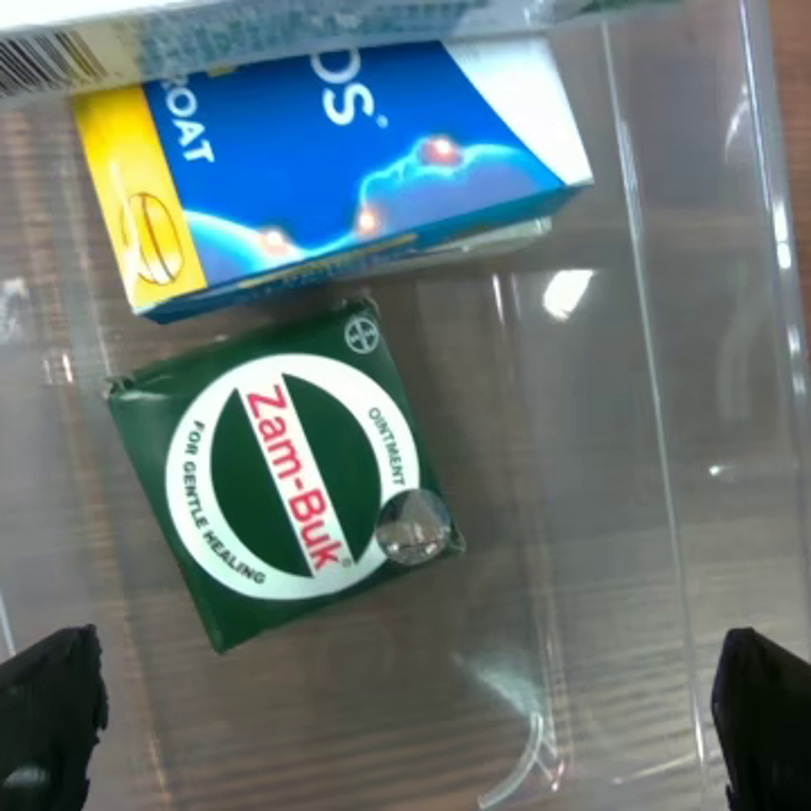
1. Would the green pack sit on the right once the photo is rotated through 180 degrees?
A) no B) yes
B
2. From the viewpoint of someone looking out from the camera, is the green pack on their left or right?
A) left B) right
A
